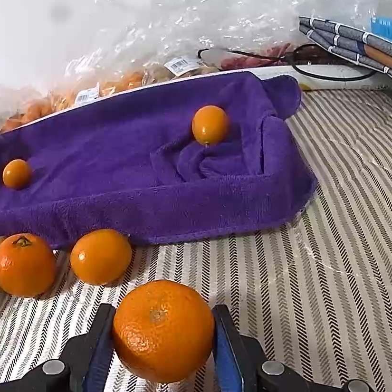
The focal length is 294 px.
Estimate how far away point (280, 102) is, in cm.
25.9
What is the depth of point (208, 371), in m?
0.12
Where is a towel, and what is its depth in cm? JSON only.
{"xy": [120, 171], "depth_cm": 25.4}
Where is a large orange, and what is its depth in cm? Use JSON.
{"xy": [163, 331], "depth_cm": 9.7}
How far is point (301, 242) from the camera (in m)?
0.15
